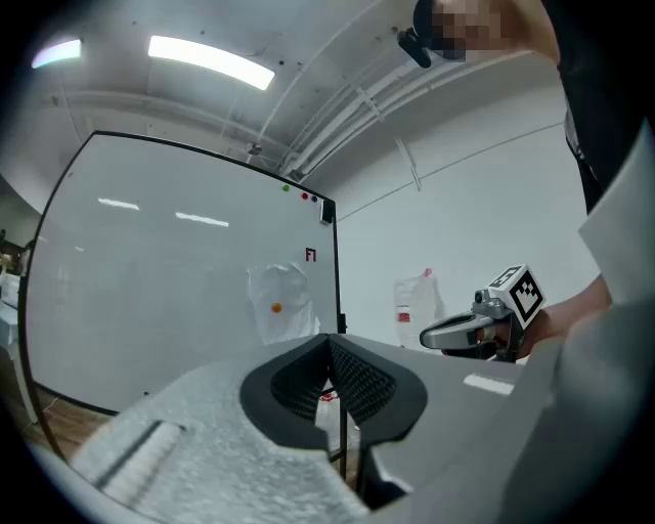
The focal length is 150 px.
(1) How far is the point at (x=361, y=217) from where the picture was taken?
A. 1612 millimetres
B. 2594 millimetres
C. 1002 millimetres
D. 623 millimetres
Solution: A. 1612 millimetres
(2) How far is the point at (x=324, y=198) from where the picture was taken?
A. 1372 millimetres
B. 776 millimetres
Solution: B. 776 millimetres
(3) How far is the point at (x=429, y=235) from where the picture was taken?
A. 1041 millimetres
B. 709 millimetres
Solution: A. 1041 millimetres
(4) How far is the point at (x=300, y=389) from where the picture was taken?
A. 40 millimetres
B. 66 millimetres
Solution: B. 66 millimetres
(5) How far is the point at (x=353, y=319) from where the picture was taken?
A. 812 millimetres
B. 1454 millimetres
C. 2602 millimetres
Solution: B. 1454 millimetres
